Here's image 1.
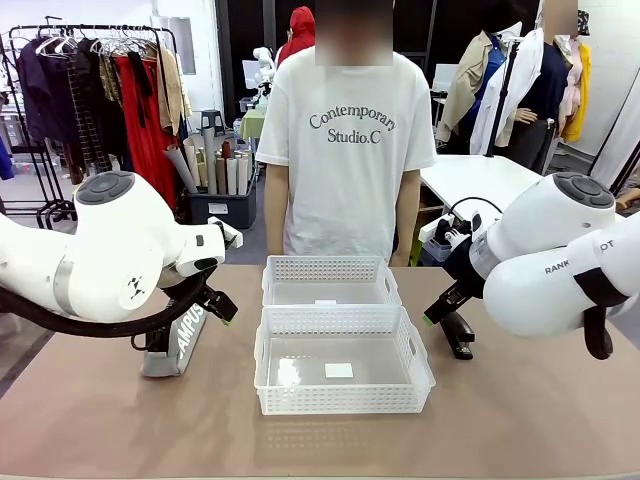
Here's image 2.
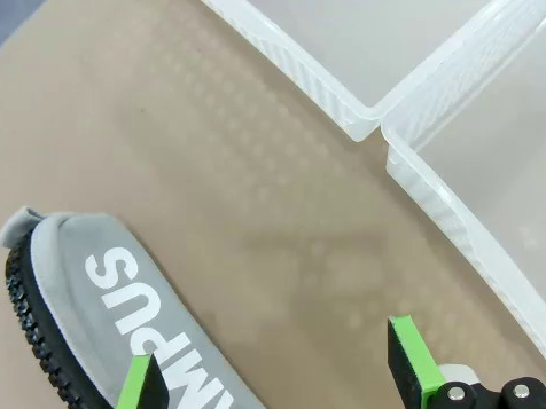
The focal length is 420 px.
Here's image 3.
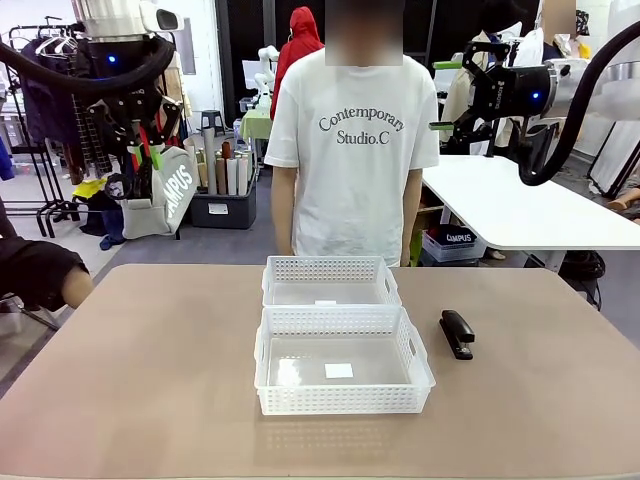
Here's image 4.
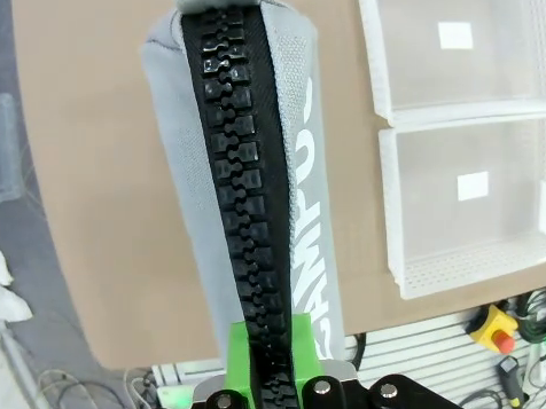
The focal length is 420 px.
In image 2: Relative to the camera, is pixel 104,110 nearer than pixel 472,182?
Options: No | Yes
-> No
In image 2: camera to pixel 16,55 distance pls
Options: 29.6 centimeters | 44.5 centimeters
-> 29.6 centimeters
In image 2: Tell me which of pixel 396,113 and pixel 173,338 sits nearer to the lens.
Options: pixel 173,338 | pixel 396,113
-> pixel 396,113
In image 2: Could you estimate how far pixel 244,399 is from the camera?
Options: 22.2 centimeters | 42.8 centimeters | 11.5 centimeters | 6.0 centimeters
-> 22.2 centimeters
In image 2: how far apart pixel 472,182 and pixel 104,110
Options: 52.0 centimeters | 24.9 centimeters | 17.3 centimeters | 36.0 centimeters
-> 24.9 centimeters
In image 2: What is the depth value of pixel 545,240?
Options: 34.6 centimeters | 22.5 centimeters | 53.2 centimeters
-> 22.5 centimeters
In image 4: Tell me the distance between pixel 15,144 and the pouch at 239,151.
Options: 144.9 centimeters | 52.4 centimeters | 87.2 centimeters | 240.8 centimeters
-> 144.9 centimeters
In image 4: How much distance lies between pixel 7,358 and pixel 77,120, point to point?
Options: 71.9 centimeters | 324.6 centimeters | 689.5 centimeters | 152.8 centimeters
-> 152.8 centimeters
